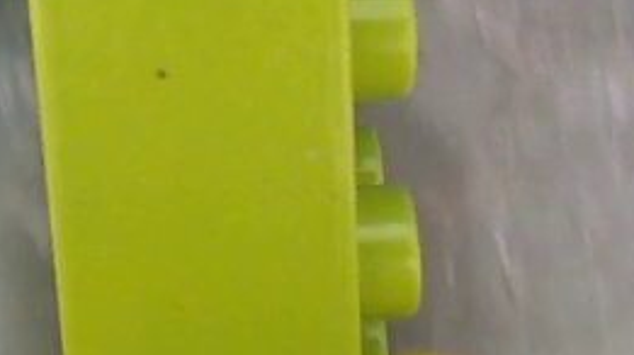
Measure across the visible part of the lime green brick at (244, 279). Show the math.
Actual size ≈ 2.3 cm
Edges: (59, 295), (417, 265)
Apparent size = sqrt((417 - 59)^2 + (295 - 265)^2) = 359 px
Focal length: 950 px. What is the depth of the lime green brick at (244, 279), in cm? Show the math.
Depth = focal length * actual size / apparent size = 950 * 2.3 / 359 = 6.1 cm
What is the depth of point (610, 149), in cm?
9.7
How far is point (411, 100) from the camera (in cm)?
9.4
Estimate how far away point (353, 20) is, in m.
0.060
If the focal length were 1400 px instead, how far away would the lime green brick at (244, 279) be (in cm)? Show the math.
Depth = focal length * actual size / apparent size = 1400 * 2.3 / 359 = 9.0 cm
